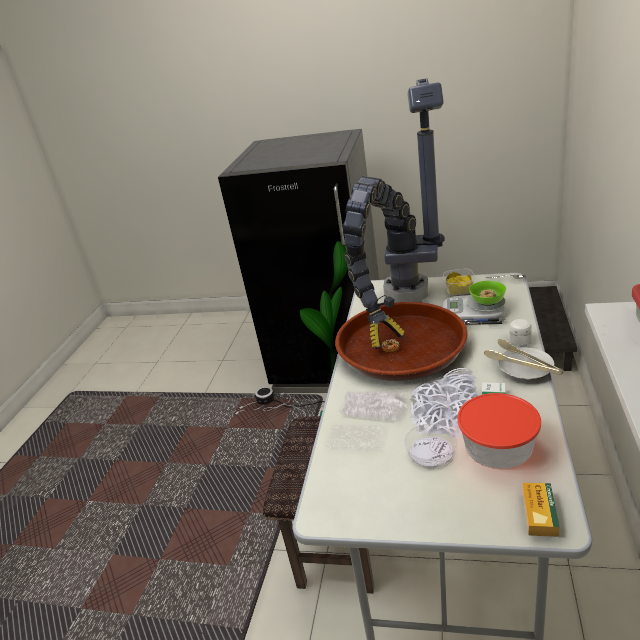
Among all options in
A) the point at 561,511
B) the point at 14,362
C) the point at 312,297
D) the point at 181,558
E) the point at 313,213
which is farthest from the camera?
the point at 14,362

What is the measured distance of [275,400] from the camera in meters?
2.87

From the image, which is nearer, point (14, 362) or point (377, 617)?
point (377, 617)

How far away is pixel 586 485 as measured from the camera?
2162 millimetres

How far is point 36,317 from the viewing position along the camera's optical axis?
332.5cm

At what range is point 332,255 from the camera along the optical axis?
8.109 feet

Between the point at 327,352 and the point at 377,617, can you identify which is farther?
the point at 327,352

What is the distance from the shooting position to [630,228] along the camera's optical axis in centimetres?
188.5

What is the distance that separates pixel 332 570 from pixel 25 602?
110.8 centimetres

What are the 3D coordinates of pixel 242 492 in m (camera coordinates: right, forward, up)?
(-0.316, 2.388, -0.704)

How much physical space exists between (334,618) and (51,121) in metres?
2.98

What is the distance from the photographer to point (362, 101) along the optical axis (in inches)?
116.57

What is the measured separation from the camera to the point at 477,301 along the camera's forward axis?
6.223ft

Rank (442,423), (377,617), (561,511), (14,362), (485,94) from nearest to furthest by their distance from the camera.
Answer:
(561,511)
(442,423)
(377,617)
(485,94)
(14,362)

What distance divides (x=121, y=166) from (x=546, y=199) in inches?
93.21

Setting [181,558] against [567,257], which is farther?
[567,257]

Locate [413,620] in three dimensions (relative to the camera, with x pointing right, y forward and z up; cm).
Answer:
(29.1, 182.2, -93.5)

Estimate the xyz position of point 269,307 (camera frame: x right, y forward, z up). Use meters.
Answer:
(-0.230, 2.666, 0.057)

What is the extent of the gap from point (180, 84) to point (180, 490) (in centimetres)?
205.6

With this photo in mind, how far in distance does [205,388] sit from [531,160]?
2.04 metres

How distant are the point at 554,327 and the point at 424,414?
1.54 m

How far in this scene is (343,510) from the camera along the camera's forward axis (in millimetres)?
1318

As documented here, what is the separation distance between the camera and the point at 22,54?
3.14 metres
